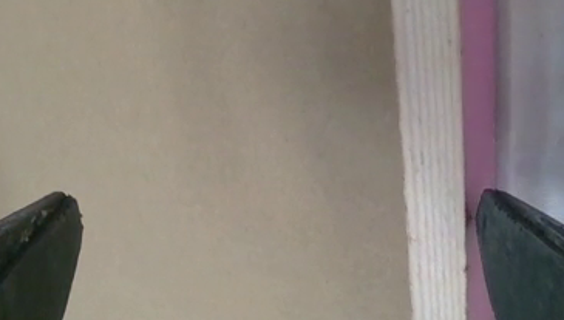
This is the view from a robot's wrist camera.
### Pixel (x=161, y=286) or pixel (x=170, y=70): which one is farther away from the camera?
Pixel (x=161, y=286)

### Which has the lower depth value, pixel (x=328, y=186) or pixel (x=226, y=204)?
Pixel (x=328, y=186)

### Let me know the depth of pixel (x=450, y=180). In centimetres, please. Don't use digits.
Sixteen centimetres

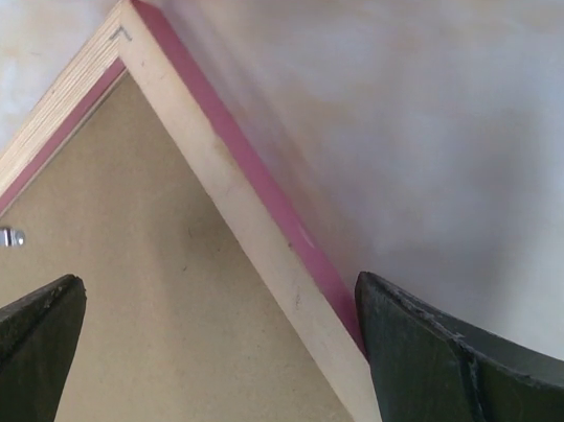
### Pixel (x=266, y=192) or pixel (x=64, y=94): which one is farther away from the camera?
Pixel (x=64, y=94)

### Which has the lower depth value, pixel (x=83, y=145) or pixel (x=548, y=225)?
Pixel (x=548, y=225)

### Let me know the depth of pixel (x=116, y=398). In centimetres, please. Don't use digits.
Twenty centimetres

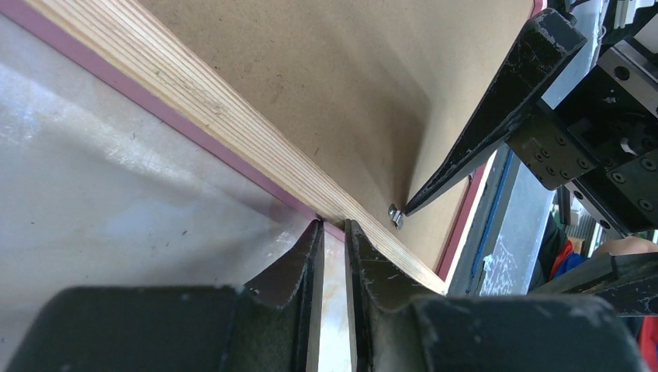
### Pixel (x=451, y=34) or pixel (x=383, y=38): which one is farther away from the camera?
Pixel (x=451, y=34)

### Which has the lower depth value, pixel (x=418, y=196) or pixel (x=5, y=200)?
Pixel (x=5, y=200)

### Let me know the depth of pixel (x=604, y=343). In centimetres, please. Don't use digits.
Three centimetres

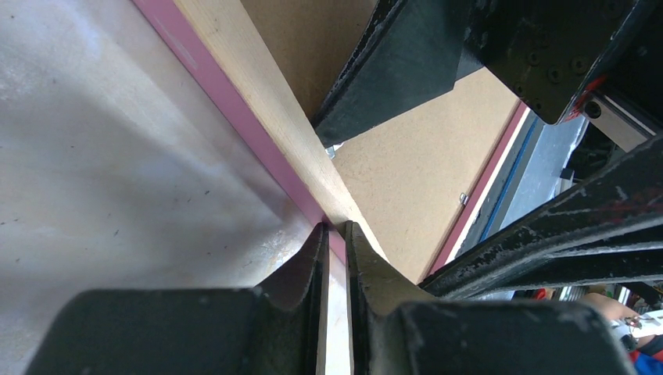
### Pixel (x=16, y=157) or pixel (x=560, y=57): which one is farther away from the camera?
Pixel (x=560, y=57)

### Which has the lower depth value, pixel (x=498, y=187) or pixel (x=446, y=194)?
Pixel (x=446, y=194)

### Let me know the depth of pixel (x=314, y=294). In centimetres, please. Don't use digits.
Nine centimetres

